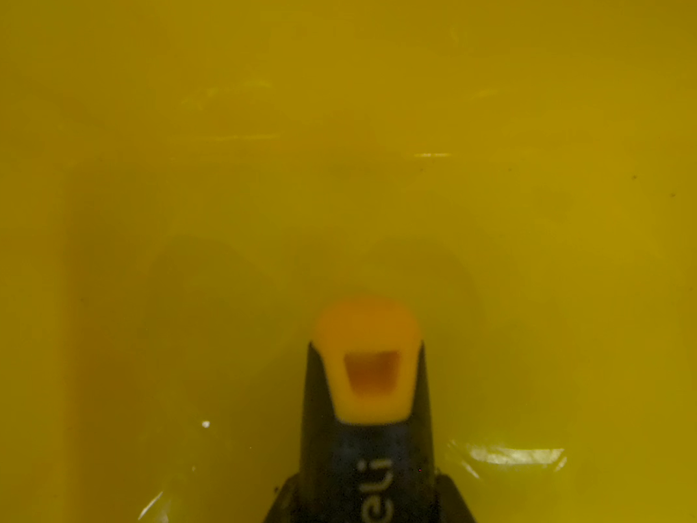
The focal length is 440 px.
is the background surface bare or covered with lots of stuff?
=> it's mostly bare, with just a few small specks and shiny spots.
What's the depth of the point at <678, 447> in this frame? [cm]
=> About 10.7 centimeters
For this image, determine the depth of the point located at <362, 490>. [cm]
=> About 7.7 centimeters
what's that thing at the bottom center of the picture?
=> it looks like the end of a black tool or handle with an orange tip.
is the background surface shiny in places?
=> yes, it is
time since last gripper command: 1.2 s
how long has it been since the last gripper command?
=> 1.2 seconds
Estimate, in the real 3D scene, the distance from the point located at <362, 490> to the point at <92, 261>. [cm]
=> About 7.2 centimeters
